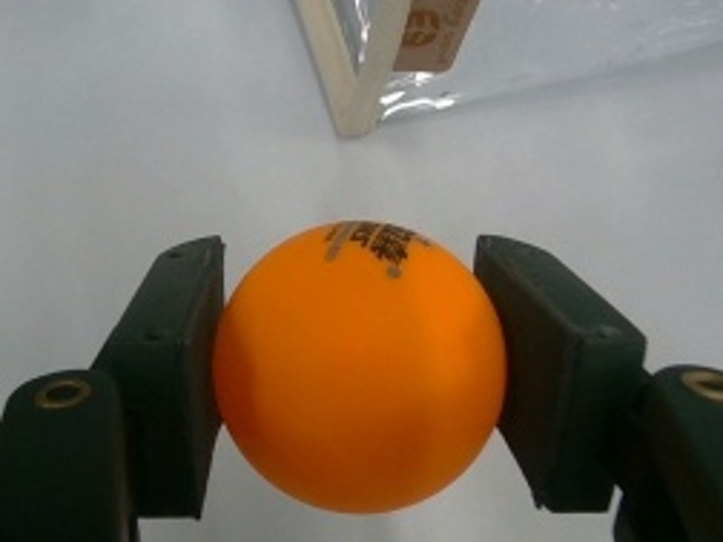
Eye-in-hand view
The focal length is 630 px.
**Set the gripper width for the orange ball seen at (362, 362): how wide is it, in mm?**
41 mm

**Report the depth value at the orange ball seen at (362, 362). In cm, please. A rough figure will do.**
8 cm

